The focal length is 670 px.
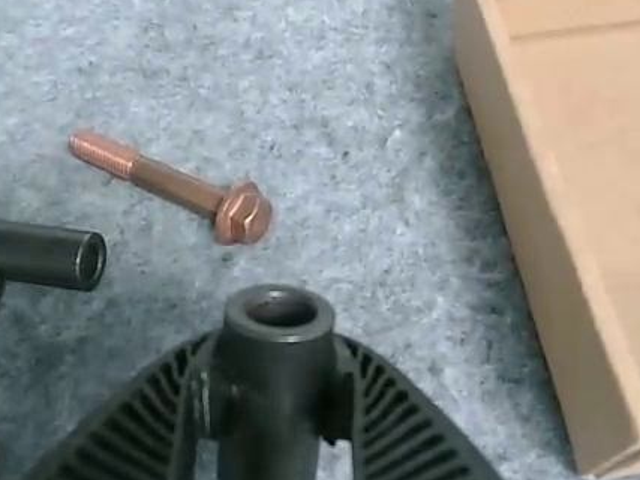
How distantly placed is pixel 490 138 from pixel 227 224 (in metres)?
0.08

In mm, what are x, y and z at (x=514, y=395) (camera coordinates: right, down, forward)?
(52, 41, 181)

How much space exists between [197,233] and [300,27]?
9.3 cm

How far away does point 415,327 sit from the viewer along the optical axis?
0.19m

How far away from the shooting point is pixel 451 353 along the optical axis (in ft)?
0.61

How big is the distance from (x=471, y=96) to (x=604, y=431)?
0.11m

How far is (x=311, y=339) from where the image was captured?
0.11 meters

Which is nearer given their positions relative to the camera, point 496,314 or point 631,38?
point 496,314

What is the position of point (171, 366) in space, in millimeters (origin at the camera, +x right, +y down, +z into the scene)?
(-24, 20, 109)

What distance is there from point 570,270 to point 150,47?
169 millimetres

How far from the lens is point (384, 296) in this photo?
0.20 metres

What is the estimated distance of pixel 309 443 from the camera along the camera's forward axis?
117mm

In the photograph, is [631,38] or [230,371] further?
[631,38]

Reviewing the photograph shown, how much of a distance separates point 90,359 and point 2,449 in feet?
0.10

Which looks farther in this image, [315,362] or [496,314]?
[496,314]

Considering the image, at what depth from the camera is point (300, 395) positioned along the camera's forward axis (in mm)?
110

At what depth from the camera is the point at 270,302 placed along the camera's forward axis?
0.12m

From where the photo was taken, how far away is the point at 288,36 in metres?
0.25

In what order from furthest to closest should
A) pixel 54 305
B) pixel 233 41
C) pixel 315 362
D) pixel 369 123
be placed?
pixel 233 41
pixel 369 123
pixel 54 305
pixel 315 362

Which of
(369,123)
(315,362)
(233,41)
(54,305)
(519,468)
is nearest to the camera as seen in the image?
(315,362)

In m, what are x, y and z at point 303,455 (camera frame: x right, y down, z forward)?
(-0.003, 0.037, 0.117)

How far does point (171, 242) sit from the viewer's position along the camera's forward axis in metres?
0.21

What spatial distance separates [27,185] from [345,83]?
11.2 centimetres
